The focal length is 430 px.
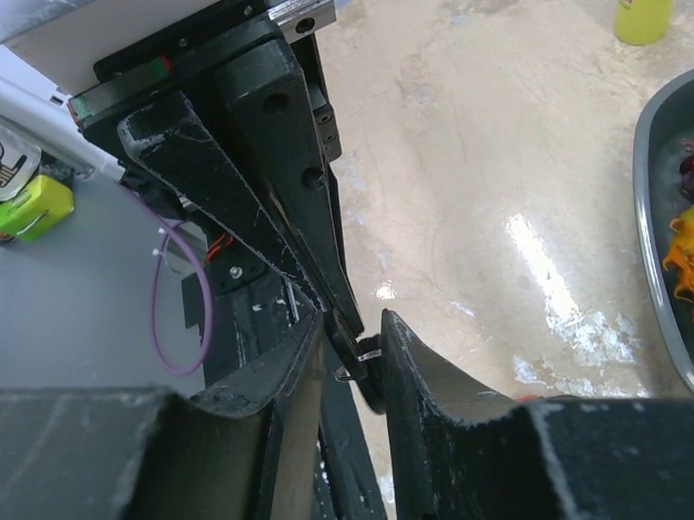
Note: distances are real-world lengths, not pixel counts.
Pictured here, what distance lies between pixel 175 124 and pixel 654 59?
43.6 cm

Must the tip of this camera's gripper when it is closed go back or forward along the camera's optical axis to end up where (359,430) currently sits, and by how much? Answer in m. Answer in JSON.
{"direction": "forward", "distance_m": 0.210}

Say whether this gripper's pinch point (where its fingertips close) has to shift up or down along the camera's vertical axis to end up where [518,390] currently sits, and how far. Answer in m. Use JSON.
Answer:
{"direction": "down", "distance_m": 0.076}

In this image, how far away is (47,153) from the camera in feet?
2.22

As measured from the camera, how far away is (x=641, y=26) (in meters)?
0.37

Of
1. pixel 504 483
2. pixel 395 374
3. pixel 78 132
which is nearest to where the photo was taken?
pixel 504 483

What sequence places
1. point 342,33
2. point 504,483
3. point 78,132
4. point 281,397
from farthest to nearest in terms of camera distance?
point 342,33 → point 78,132 → point 281,397 → point 504,483

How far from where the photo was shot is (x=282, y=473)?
0.222 ft

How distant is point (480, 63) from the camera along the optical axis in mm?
455

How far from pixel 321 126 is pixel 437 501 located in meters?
0.15

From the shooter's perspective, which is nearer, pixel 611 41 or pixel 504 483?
pixel 504 483

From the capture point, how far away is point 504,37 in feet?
1.49

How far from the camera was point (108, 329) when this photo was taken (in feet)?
1.75

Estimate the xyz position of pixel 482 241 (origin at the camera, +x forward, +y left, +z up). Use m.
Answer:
(0.378, -0.112, 0.023)

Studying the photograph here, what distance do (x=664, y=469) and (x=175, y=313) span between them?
20.46 inches

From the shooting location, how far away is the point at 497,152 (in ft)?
1.33

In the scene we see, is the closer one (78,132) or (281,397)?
(281,397)

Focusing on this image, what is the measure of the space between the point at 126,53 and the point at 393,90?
423 millimetres

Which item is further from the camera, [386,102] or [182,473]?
[386,102]

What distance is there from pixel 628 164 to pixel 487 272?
0.478 ft

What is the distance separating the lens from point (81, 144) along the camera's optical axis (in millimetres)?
359

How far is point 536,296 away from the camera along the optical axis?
0.34m

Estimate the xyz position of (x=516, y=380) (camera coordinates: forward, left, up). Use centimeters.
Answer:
(32.4, -12.3, -8.7)

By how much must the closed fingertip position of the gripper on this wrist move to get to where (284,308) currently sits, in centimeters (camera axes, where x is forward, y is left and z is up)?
(28.7, 7.1, -2.5)

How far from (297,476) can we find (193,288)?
1.459ft

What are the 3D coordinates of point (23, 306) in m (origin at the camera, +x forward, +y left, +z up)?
(0.636, 0.501, -0.060)

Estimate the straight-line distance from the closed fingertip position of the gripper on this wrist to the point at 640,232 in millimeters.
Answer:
221
